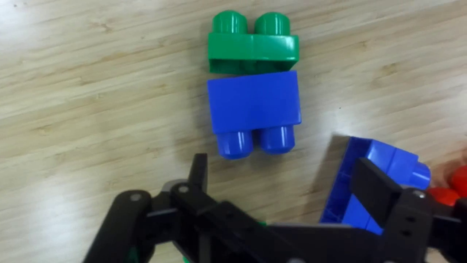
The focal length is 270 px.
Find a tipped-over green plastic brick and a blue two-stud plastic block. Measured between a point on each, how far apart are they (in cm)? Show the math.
Tipped-over green plastic brick: at (261, 52), depth ≈ 18.1 cm
Blue two-stud plastic block: at (396, 162), depth ≈ 19.3 cm
Gap across the image ≈ 12.4 cm
Depth gap = 19.3 − 18.1 = 1.2 cm
Distance = √(gap across the image² + depth gap²) = √(12.4² + 1.2²) = 12.5 cm
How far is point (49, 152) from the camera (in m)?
0.207
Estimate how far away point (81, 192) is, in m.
0.211
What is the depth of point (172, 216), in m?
0.112
